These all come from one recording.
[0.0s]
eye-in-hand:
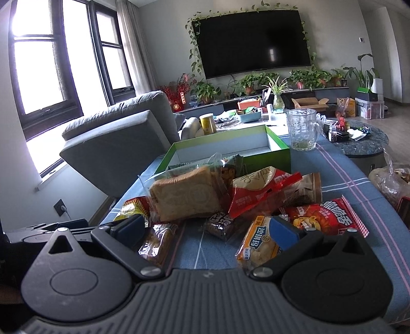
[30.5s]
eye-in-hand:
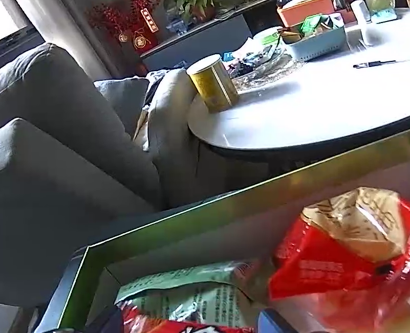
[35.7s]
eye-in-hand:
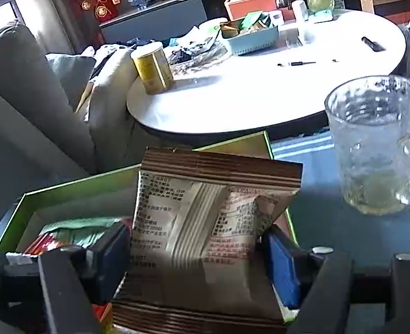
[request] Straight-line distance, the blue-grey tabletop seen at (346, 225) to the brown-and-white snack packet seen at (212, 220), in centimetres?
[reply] 23.0
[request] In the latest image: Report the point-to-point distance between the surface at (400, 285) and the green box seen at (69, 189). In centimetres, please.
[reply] 36.4
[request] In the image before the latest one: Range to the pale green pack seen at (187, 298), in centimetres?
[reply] 22.9
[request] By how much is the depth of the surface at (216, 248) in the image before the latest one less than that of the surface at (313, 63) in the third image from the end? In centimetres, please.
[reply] 188.8
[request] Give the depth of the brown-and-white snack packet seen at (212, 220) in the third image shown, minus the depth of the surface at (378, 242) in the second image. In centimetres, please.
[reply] -6.9
